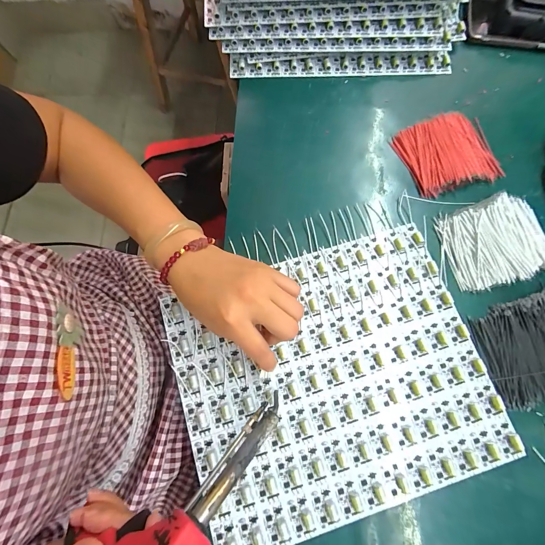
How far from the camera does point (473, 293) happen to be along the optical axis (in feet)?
0.99

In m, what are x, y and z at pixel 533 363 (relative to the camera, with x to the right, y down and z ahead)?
(0.248, 0.087, 0.273)

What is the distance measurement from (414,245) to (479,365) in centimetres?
13.3

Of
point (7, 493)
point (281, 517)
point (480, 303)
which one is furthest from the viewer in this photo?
point (480, 303)

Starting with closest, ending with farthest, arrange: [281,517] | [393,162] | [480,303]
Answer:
[281,517] < [480,303] < [393,162]

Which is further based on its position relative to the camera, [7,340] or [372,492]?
[372,492]

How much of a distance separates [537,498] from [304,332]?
0.25m

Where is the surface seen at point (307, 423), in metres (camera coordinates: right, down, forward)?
(0.033, 0.142, 0.271)

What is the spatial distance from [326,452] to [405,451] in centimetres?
7.4

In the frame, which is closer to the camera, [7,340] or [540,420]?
[7,340]

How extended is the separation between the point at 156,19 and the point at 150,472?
1.76 metres

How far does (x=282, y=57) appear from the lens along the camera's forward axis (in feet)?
1.22

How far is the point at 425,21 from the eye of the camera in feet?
1.16

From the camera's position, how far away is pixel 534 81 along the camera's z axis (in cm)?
37.2

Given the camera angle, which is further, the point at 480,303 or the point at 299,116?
the point at 299,116

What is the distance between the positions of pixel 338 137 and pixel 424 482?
373 millimetres

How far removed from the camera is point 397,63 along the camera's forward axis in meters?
0.38

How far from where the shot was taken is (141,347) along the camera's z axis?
0.36 metres

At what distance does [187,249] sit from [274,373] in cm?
14.6

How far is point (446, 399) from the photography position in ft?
0.91

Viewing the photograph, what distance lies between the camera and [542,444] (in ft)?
0.88

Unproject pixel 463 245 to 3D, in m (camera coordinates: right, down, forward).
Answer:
(0.206, -0.029, 0.309)

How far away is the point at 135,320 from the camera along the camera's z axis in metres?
0.39
